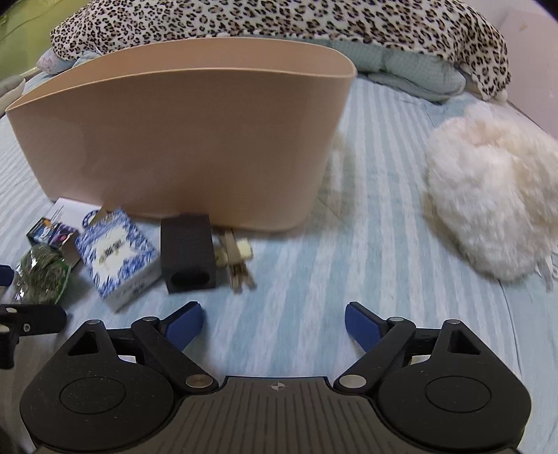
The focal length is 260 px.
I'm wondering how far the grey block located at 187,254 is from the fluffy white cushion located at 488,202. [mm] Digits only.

219

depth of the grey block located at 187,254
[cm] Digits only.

14.0

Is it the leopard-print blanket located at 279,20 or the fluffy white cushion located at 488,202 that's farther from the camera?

leopard-print blanket

